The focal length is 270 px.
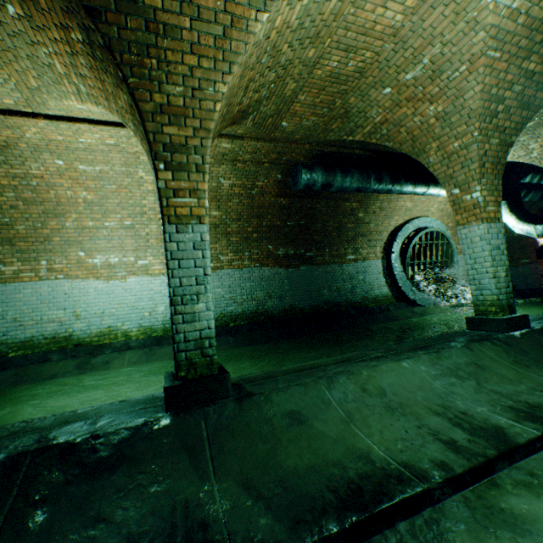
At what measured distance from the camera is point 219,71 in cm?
280

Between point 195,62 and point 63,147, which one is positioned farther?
point 63,147

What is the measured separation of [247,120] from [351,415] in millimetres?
4674

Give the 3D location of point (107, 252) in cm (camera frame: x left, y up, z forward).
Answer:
(419, 49, 693)

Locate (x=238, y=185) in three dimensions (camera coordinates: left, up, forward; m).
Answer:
(0.89, 2.34, 7.36)

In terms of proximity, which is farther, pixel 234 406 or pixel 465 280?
pixel 465 280

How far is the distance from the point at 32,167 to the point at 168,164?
16.2 feet

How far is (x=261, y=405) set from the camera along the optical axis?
2596 mm

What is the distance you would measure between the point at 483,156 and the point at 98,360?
8.71 metres

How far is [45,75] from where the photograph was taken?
3656 mm

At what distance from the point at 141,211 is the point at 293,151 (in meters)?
4.12

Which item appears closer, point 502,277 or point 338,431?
point 338,431

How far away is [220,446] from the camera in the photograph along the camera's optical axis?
86.4 inches

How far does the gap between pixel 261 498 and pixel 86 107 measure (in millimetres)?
5520

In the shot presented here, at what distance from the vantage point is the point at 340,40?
3760mm

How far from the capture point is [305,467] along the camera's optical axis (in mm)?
2006

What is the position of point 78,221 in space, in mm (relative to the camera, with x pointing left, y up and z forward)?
(4677, 1223, 6578)

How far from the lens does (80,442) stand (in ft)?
7.02

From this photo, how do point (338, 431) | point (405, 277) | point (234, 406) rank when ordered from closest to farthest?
point (338, 431) → point (234, 406) → point (405, 277)

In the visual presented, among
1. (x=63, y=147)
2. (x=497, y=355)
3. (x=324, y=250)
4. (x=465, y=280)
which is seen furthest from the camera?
(x=465, y=280)

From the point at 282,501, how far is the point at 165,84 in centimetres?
363

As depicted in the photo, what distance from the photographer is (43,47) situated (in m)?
3.19

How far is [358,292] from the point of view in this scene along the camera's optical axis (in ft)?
31.3
